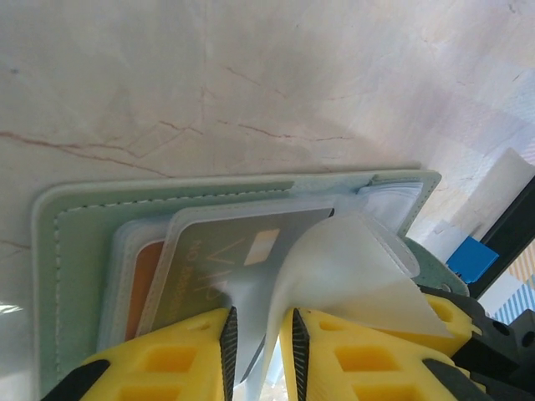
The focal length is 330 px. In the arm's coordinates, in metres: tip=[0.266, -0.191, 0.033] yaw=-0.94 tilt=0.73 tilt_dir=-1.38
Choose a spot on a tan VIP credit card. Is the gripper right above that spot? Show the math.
Tan VIP credit card: pixel (226, 259)
Spot straight below the gripper: (245, 302)
Error right in the picture ≈ -0.004 m
Error up in the picture ≈ 0.023 m
Picture right, in the arm's axes = (cos(yaw), sin(yaw)) = (cos(-0.94), sin(-0.94)) = (0.590, -0.808)
Picture up, in the arm's axes = (-sin(yaw), cos(yaw)) = (0.808, 0.590)
Move = error right × picture right + error up × picture up = -0.004 × (0.590, -0.808) + 0.023 × (0.808, 0.590) = (0.016, 0.017) m
Target = tip + move = (0.266, -0.191) + (0.016, 0.017) = (0.282, -0.174) m
Distance to move = √(0.016² + 0.017²) = 0.023 m
Lined up (within 0.02 m)? 0.023 ≥ 0.02, so no
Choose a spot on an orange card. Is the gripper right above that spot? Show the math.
Orange card: pixel (146, 276)
Spot straight below the gripper: (245, 302)
Error right in the picture ≈ -0.023 m
Error up in the picture ≈ 0.032 m
Picture right, in the arm's axes = (cos(yaw), sin(yaw)) = (cos(-0.94), sin(-0.94)) = (0.590, -0.808)
Picture up, in the arm's axes = (-sin(yaw), cos(yaw)) = (0.808, 0.590)
Move = error right × picture right + error up × picture up = -0.023 × (0.590, -0.808) + 0.032 × (0.808, 0.590) = (0.012, 0.037) m
Target = tip + move = (0.266, -0.191) + (0.012, 0.037) = (0.278, -0.154) m
Distance to move = √(0.012² + 0.037²) = 0.039 m
Lined up (within 0.02 m)? 0.039 ≥ 0.02, so no
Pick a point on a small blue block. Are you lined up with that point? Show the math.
Small blue block: pixel (471, 257)
Spot straight below the gripper: (245, 302)
Error right in the picture ≈ 0.281 m
Error up in the picture ≈ -0.194 m (measured parallel to the ground, though from here the point appears above the landing spot)
Picture right, in the arm's axes = (cos(yaw), sin(yaw)) = (cos(-0.94), sin(-0.94)) = (0.590, -0.808)
Picture up, in the arm's axes = (-sin(yaw), cos(yaw)) = (0.808, 0.590)
Move = error right × picture right + error up × picture up = 0.281 × (0.590, -0.808) + (-0.194) × (0.808, 0.590) = (0.009, -0.342) m
Target = tip + move = (0.266, -0.191) + (0.009, -0.342) = (0.275, -0.533) m
Distance to move = √(0.009² + (-0.342)²) = 0.342 m
Lined up (within 0.02 m)? 0.342 ≥ 0.02, so no
